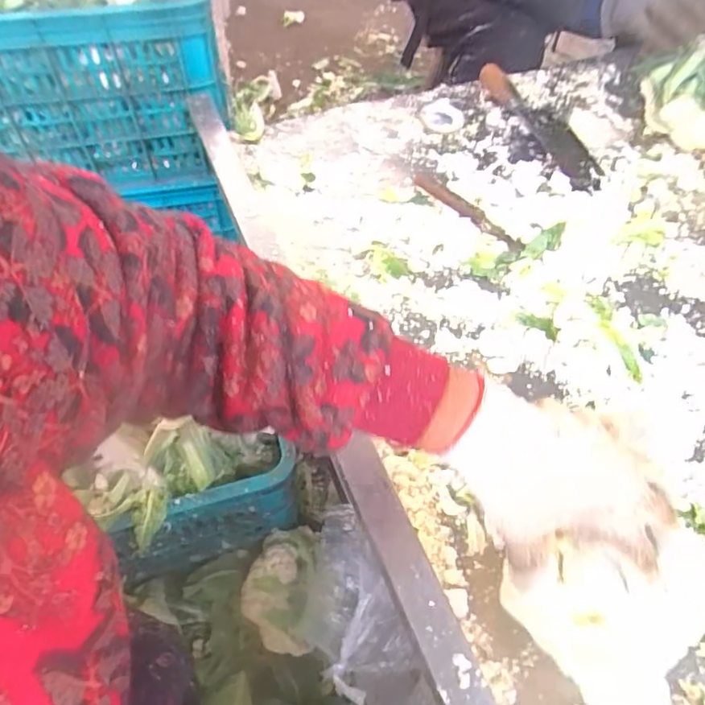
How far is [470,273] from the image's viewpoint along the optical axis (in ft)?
2.211

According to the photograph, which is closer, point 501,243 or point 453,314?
point 453,314

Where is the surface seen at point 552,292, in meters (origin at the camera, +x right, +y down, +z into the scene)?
(0.229, -0.069, 0.649)

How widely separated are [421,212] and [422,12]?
627mm

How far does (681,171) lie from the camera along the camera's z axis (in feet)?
2.688

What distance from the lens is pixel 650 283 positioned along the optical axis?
2.245ft

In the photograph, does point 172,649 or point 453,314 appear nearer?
point 172,649

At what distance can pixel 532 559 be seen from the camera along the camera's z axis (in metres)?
0.369

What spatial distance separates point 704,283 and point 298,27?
160.4 cm

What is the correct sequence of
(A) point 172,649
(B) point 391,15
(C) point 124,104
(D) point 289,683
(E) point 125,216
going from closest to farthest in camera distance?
1. (E) point 125,216
2. (A) point 172,649
3. (D) point 289,683
4. (C) point 124,104
5. (B) point 391,15

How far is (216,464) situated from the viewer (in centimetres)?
63.6

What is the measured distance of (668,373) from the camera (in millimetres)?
604

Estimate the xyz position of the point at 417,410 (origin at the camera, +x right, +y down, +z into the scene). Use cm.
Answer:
(3.9, 3.5, 34.1)

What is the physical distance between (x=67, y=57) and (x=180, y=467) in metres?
0.532

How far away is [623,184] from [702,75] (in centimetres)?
16.6

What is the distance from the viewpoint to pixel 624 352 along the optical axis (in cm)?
60.5

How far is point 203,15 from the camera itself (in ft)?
2.340

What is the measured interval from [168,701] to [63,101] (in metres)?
0.733

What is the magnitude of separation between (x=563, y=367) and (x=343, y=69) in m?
1.370

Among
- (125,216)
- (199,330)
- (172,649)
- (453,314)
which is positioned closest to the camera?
(125,216)

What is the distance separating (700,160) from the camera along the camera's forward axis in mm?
835

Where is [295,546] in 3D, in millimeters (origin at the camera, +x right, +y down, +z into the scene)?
(-73, 249, 727)

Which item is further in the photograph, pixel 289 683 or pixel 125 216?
pixel 289 683
